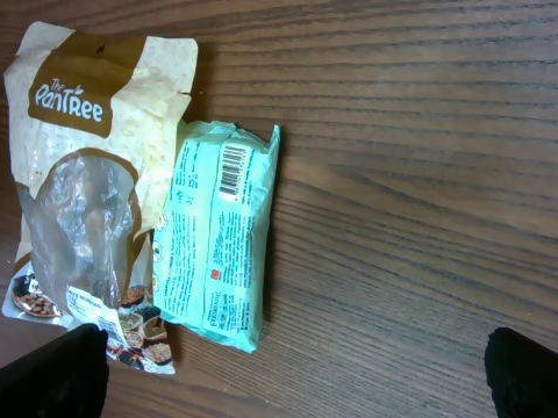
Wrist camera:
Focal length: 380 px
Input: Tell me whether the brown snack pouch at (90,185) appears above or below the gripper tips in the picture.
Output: In the picture, the brown snack pouch at (90,185) is above the gripper tips.
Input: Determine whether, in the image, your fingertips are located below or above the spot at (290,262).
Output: In the image, the fingertips are below the spot at (290,262).
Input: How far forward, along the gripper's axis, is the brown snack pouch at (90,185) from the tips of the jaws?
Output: 134 millimeters along the approach axis.
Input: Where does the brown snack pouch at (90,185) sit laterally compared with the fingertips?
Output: It comes to 128 millimeters to the left.
